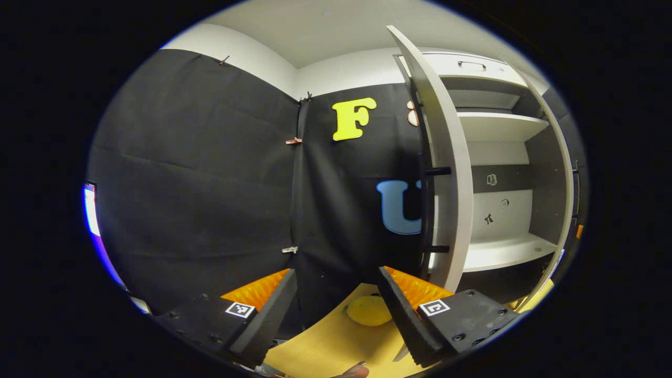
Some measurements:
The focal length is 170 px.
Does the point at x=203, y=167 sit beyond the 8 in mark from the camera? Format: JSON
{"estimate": true}

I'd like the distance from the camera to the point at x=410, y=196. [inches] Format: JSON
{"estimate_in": 34.4}

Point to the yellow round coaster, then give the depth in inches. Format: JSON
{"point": [369, 310], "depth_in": 20.1}

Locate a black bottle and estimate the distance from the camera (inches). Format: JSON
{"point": null, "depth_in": null}

